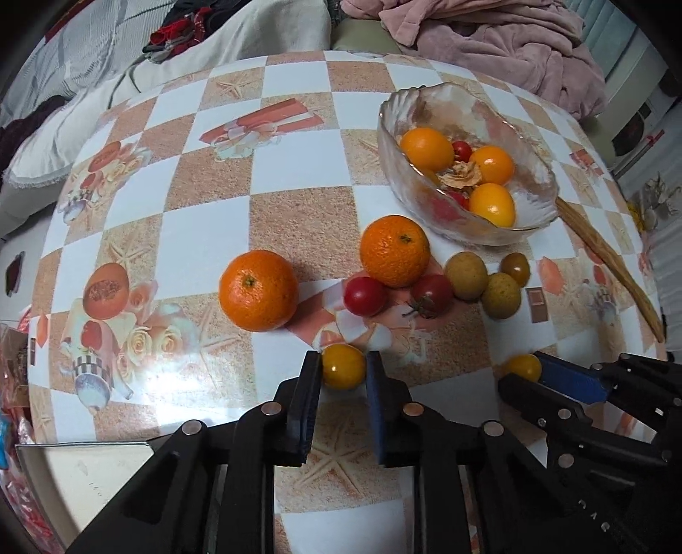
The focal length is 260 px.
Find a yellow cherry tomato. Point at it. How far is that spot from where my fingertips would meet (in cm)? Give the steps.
Where the fingertips would meet: at (343, 359), depth ≈ 13.1 cm
Yellow cherry tomato: at (343, 367), depth ≈ 11.2 cm
Ahead = object depth - fingertip depth = 11.2 - 13.1 = -1.9 cm
Right of the fingertips ≈ 0.0 cm
Down from the fingertips ≈ -0.1 cm
Straight-line distance = √(ahead² + right² + down²) = √((-1.9)² + 0.0² + (-0.1)²) = 1.9 cm
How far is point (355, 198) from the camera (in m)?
0.161
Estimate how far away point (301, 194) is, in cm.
15.9
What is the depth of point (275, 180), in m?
0.161
